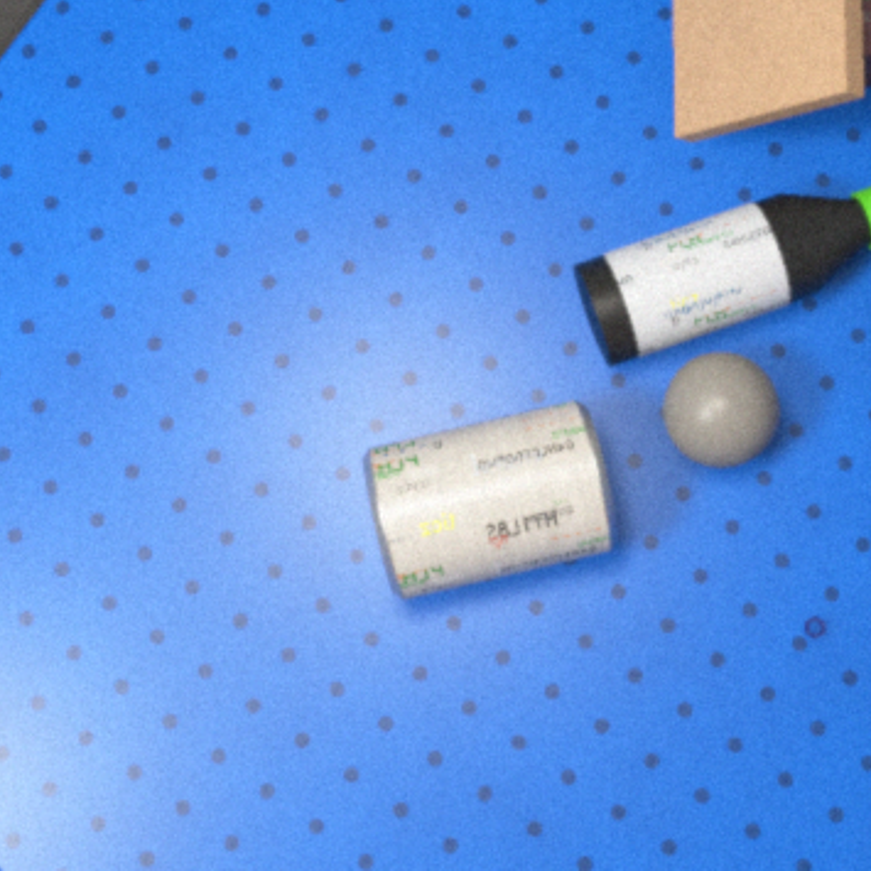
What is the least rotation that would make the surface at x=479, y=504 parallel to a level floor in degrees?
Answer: Roughly 7 deg
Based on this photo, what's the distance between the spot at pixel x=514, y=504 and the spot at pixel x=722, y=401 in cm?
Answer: Roughly 11.2 cm
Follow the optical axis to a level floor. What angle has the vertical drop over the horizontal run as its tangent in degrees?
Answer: Roughly 83 deg
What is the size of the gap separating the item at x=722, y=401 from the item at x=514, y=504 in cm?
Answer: Roughly 3.7 cm
